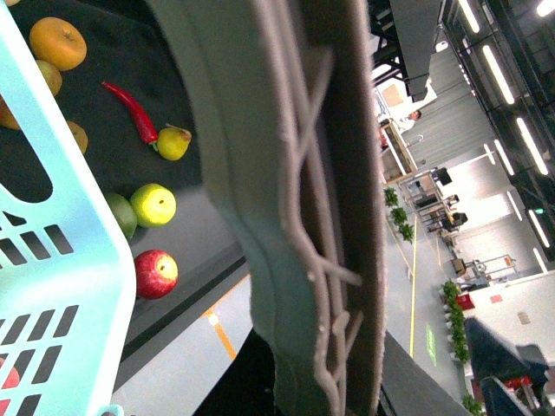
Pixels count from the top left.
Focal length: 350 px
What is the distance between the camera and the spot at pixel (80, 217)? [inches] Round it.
Maybe 9 inches.
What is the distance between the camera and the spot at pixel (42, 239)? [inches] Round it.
Estimated at 9 inches.
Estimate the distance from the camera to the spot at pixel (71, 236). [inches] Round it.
Roughly 9 inches.
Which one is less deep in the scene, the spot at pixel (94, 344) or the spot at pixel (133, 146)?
The spot at pixel (94, 344).
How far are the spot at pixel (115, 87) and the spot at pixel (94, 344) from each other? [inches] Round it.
Close to 24 inches.
